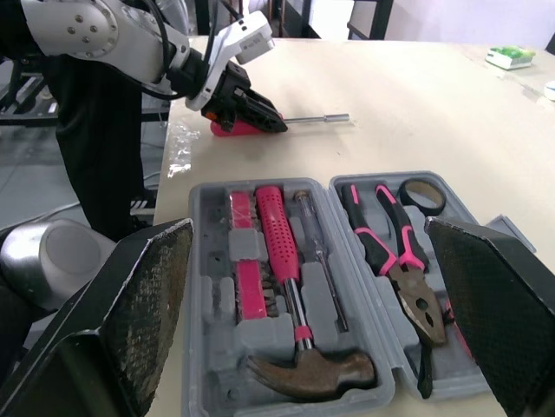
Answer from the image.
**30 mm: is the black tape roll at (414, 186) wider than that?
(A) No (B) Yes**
B

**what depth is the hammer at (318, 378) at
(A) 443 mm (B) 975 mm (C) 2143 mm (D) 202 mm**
D

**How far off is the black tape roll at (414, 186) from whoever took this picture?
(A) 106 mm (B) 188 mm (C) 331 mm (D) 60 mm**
C

